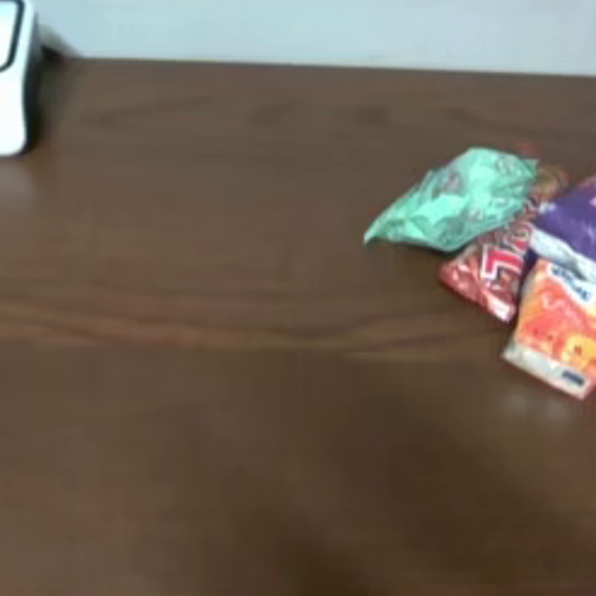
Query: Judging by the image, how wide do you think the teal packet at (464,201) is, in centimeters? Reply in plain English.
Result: Edge to edge, the teal packet at (464,201) spans 5.0 cm.
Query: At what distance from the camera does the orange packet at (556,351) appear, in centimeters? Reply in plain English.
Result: The orange packet at (556,351) is at a depth of 43.8 cm.
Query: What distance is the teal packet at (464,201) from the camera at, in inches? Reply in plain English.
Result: The teal packet at (464,201) lies at roughly 20.2 in from the camera.
